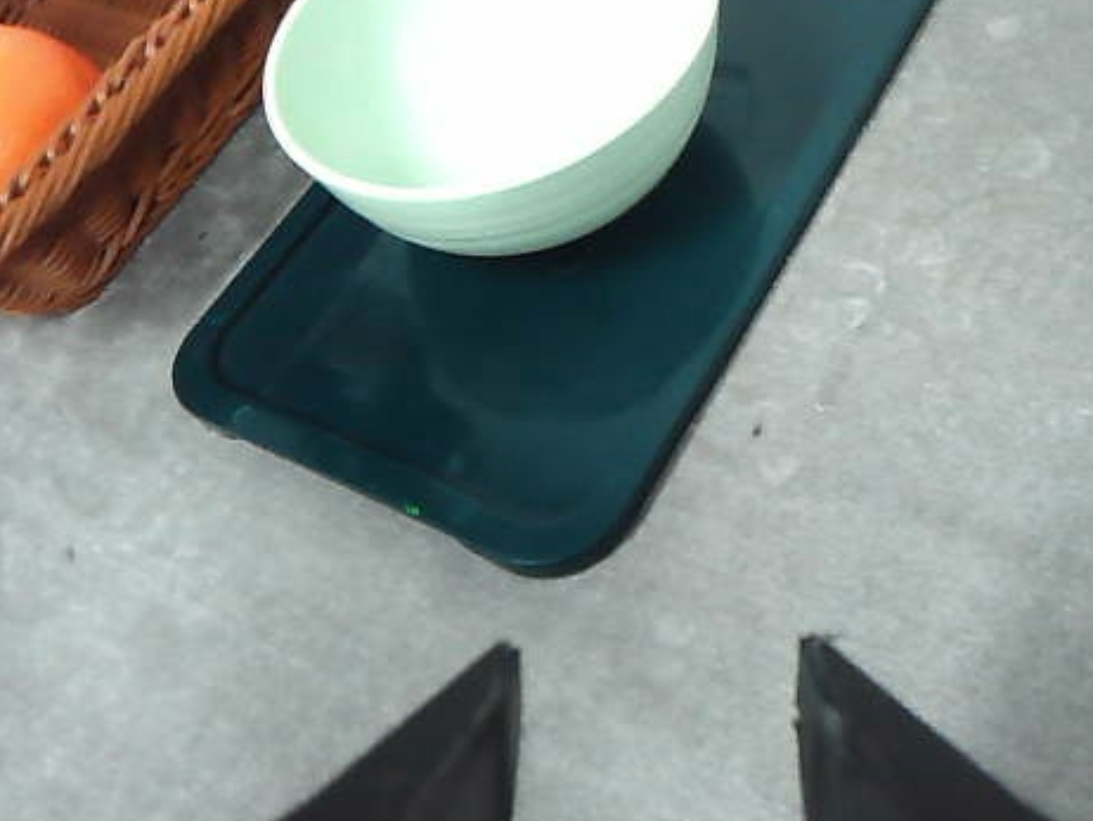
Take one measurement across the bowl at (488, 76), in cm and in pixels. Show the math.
Physical size ≈ 12.6 cm
Edge pixels: (268, 61), (713, 61)
Size in the image = 713 - 268 = 445 px
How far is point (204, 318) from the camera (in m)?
0.34
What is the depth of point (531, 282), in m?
0.33
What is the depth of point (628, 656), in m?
0.27
